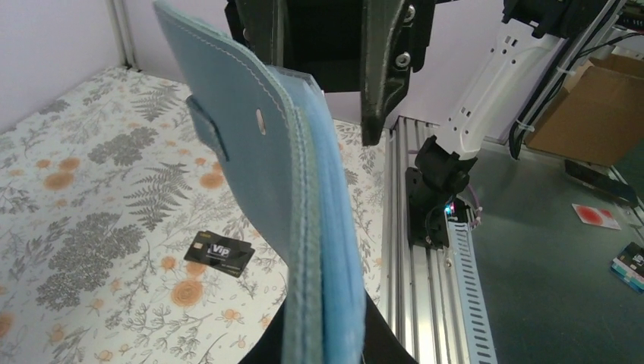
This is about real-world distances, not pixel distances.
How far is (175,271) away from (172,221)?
9.2cm

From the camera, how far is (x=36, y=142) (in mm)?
582

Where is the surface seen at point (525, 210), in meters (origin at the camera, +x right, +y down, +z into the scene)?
(0.421, 0.061, 0.680)

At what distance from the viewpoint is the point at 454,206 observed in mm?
644

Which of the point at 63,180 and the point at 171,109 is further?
the point at 171,109

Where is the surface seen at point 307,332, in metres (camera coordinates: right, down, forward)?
(-0.003, 0.025, 0.053)

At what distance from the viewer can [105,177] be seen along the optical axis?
21.81 inches

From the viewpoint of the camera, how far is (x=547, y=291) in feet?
1.780

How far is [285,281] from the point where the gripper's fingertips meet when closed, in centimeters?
40.0

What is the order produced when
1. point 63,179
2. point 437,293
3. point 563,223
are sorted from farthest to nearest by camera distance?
1. point 563,223
2. point 63,179
3. point 437,293

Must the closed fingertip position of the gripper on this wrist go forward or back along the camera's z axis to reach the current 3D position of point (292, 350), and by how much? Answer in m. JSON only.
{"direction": "back", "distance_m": 0.038}

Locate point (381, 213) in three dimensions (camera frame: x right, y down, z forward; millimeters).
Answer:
(107, 60, 607)

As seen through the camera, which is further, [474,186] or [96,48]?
[96,48]

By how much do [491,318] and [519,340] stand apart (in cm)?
4.3

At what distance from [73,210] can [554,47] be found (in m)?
0.704

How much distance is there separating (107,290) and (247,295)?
0.179 meters

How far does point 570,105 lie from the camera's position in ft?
2.495

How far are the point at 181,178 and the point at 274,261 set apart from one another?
0.234 meters

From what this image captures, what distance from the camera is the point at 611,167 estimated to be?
860 millimetres

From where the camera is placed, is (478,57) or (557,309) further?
(478,57)

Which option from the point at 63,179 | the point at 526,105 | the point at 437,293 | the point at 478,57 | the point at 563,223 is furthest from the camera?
the point at 526,105

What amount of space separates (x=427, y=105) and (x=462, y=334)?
0.561 metres

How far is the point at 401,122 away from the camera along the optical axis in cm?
84.8

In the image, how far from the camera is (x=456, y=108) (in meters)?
0.498

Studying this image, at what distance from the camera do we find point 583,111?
2.513 ft

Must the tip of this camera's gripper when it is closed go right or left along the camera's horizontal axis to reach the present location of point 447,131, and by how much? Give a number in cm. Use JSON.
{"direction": "right", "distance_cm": 19.1}

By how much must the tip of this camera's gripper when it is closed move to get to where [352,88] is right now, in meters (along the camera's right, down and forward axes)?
(0.015, -0.086, 0.089)
